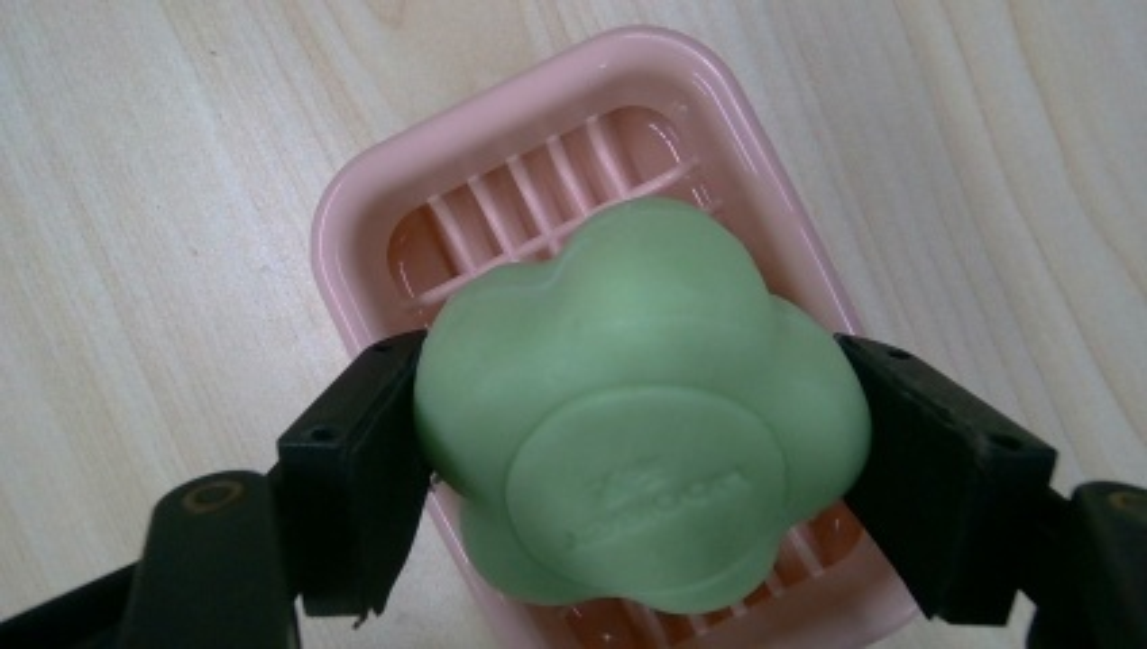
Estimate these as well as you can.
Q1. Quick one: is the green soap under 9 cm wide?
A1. yes

